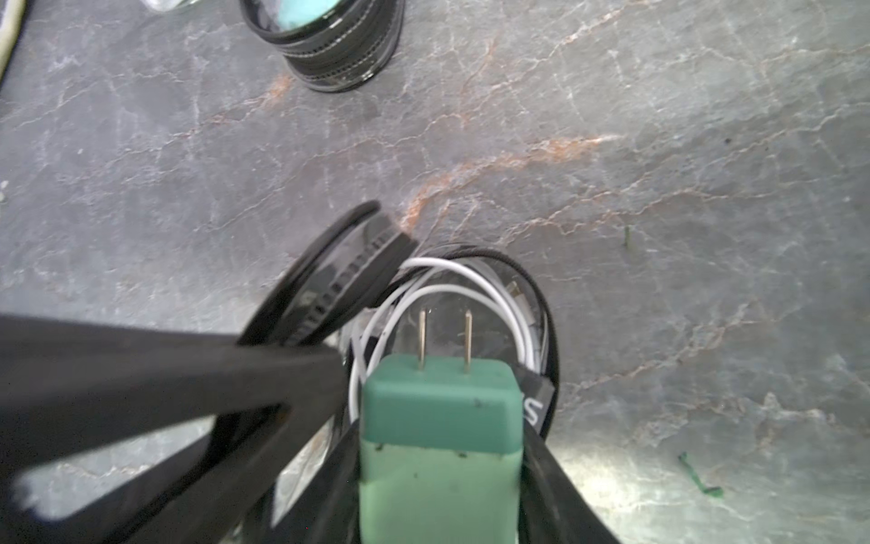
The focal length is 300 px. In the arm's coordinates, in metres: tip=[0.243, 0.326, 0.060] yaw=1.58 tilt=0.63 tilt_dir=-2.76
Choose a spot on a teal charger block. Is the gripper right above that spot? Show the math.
Teal charger block: pixel (442, 424)
Spot straight below the gripper: (439, 438)
Offset right in the picture ≈ 0.007 m
Offset up in the picture ≈ 0.013 m
Picture right, in the arm's axes = (cos(yaw), sin(yaw)) = (cos(1.58), sin(1.58)) = (-0.009, 1.000)
Picture up, in the arm's axes = (-sin(yaw), cos(yaw)) = (-1.000, -0.009)
Move = offset right * picture right + offset up * picture up = 0.007 * (-0.009, 1.000) + 0.013 * (-1.000, -0.009) = (-0.013, 0.007) m
Goal = tip + move = (0.243, 0.326) + (-0.013, 0.007) = (0.230, 0.333) m
Distance to move = sqrt((-0.013)^2 + 0.007^2) = 0.015 m
Lined up (within 0.02 m)? 0.015 < 0.02, so yes
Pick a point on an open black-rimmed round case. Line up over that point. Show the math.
Open black-rimmed round case: pixel (541, 329)
Spot straight below the gripper: (439, 438)
Offset right in the picture ≈ 0.034 m
Offset up in the picture ≈ 0.029 m
Picture right, in the arm's axes = (cos(yaw), sin(yaw)) = (cos(1.58), sin(1.58)) = (-0.009, 1.000)
Picture up, in the arm's axes = (-sin(yaw), cos(yaw)) = (-1.000, -0.009)
Move = offset right * picture right + offset up * picture up = 0.034 * (-0.009, 1.000) + 0.029 * (-1.000, -0.009) = (-0.029, 0.034) m
Goal = tip + move = (0.243, 0.326) + (-0.029, 0.034) = (0.214, 0.360) m
Distance to move = sqrt((-0.029)^2 + 0.034^2) = 0.045 m
Lined up before the move (within 0.02 m)? 0.045 >= 0.02, so no
